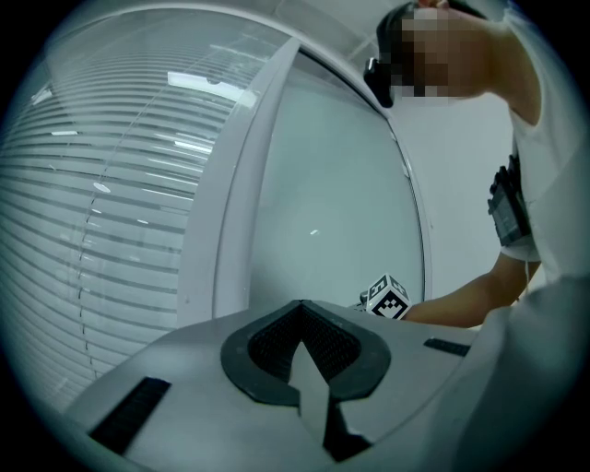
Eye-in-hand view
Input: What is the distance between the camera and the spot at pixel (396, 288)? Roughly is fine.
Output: around 21 cm
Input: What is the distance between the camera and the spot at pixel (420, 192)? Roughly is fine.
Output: around 71 cm
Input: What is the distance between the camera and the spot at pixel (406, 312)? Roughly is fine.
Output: around 20 cm
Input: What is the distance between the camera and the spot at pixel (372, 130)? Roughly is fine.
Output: around 60 cm
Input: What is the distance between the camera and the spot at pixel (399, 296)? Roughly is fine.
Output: around 20 cm
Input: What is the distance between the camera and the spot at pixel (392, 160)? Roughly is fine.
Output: around 64 cm
